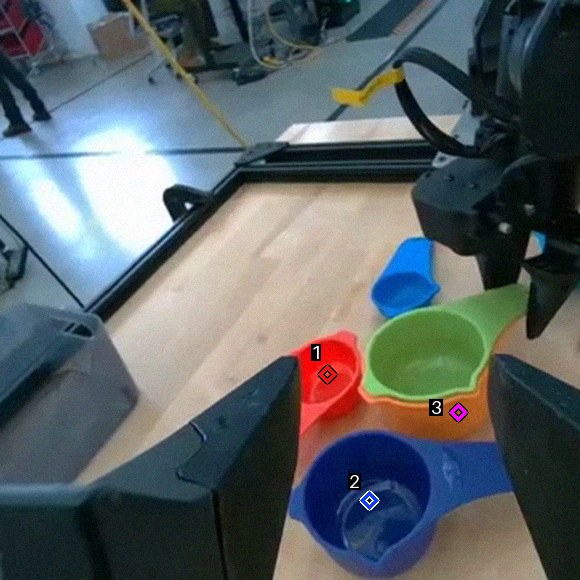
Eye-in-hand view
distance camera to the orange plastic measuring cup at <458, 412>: 324 mm
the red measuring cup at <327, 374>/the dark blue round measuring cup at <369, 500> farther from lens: the red measuring cup
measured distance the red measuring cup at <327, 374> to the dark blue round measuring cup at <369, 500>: 110 mm
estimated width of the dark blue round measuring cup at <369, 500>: 96 mm
